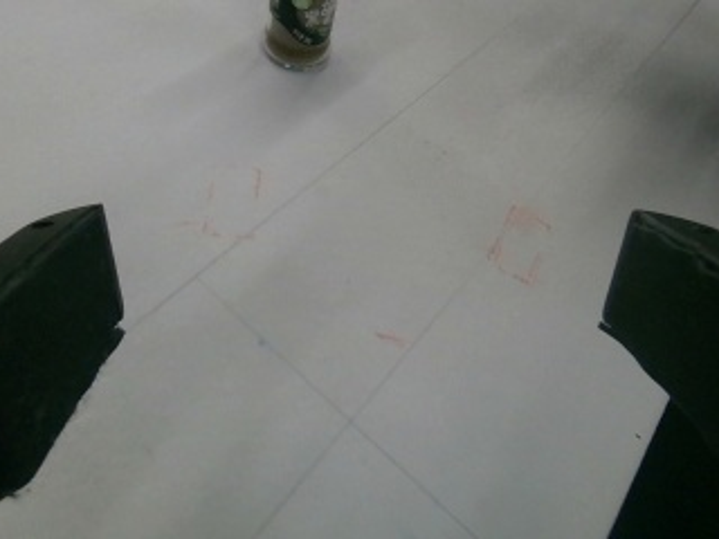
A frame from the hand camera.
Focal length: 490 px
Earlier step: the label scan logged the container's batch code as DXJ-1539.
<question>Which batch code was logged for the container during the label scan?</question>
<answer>DXJ-1539</answer>
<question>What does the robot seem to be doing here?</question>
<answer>The open gripper is over a marked white surface, perhaps about to pick up the small glass container, though the exact task isn't clear.</answer>
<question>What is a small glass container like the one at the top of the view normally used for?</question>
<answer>Holding small amounts of food or seasoning</answer>
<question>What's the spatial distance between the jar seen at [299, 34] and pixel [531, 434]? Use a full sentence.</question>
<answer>The distance from the jar seen at [299, 34] to pixel [531, 434] is 235 millimeters.</answer>
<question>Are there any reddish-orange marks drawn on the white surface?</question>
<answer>Yes, there are several reddish-orange marks on the white surface.</answer>
